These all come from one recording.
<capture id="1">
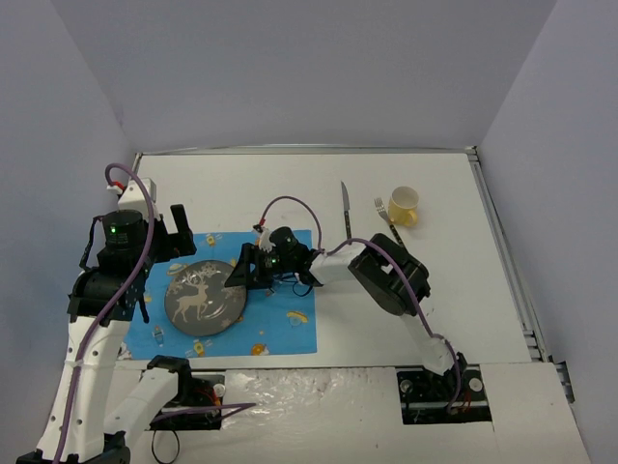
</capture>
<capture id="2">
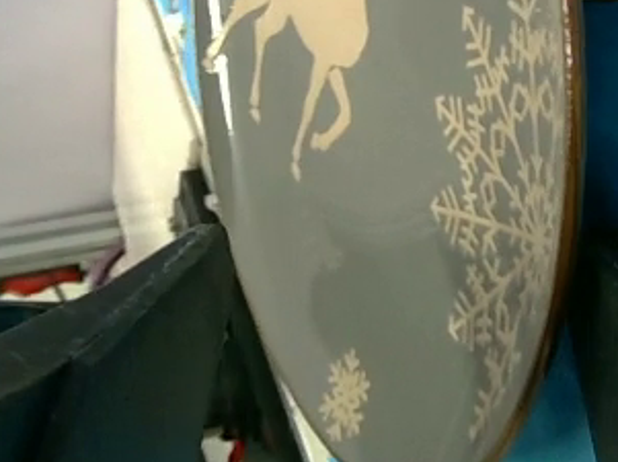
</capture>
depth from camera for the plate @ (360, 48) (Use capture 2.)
20.5 cm
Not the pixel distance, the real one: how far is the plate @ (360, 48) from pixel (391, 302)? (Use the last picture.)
6.6 cm
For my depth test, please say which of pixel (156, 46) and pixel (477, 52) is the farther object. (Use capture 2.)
pixel (156, 46)
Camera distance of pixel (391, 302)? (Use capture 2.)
20.8 cm
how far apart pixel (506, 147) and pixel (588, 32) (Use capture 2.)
2.6 cm
